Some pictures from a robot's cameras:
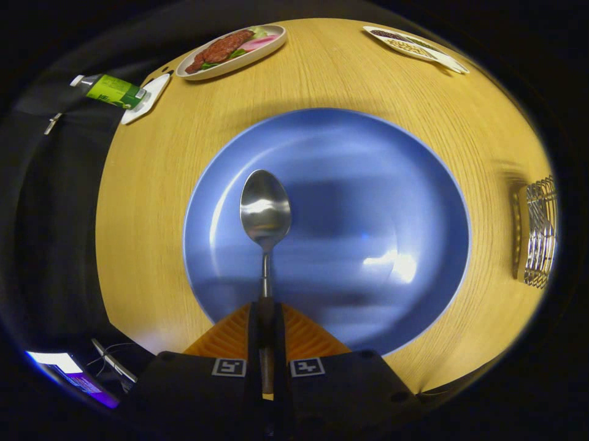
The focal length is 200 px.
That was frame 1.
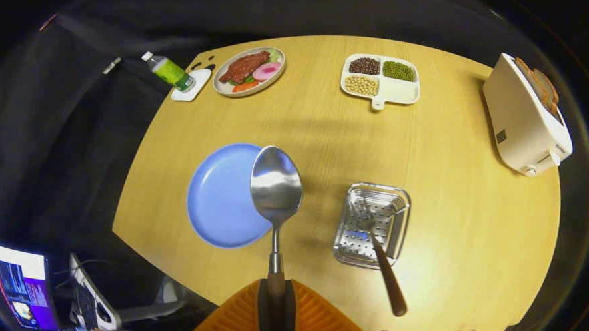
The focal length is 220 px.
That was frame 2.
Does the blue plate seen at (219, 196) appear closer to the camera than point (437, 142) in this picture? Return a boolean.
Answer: False
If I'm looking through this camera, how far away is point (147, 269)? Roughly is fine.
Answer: Around 38 in
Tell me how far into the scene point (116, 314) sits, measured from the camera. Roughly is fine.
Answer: Around 13 in
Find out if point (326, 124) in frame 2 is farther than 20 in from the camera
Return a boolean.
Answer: False
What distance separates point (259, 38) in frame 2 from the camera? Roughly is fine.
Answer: Around 25 in
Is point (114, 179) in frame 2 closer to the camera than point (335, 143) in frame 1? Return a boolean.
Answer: False
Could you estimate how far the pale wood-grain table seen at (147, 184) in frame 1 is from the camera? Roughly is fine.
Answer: Around 8 in
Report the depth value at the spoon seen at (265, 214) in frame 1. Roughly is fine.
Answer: Around 5 in
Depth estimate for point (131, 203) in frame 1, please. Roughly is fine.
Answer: Around 8 in
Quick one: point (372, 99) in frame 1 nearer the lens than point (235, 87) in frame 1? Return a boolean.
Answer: True
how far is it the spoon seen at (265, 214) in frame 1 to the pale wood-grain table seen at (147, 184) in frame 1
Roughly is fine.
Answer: Around 7 in
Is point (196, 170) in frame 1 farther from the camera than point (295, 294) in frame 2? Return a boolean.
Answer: True
